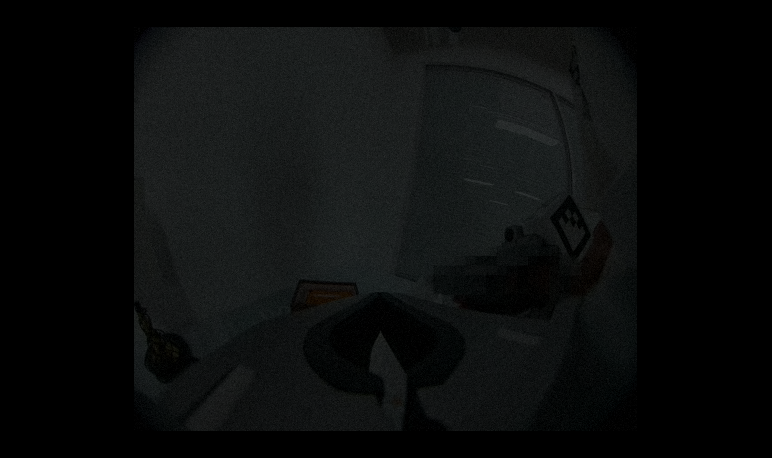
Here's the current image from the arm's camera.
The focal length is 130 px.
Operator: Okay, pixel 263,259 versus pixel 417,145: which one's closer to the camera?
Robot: Pixel 263,259.
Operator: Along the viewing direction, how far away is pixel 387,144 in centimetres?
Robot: 77.2 centimetres.
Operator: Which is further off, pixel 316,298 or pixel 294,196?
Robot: Pixel 294,196.
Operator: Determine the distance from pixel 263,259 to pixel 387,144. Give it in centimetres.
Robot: 88.2 centimetres.
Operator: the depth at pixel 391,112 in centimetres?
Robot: 75.6 centimetres.
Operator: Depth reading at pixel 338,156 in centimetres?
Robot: 55.5 centimetres.
